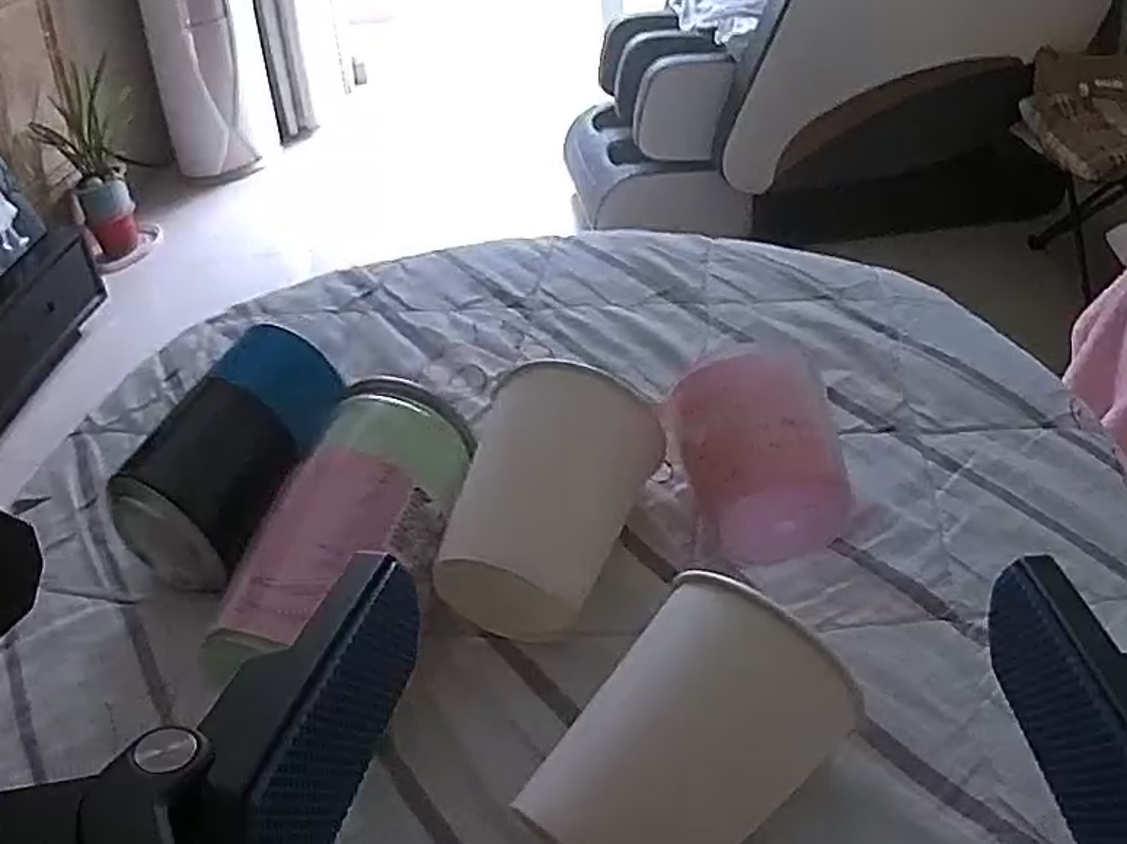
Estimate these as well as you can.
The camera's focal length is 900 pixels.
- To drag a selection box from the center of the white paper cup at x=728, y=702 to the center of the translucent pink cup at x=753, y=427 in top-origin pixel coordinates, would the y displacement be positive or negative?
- negative
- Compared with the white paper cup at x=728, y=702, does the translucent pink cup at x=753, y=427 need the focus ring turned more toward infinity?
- yes
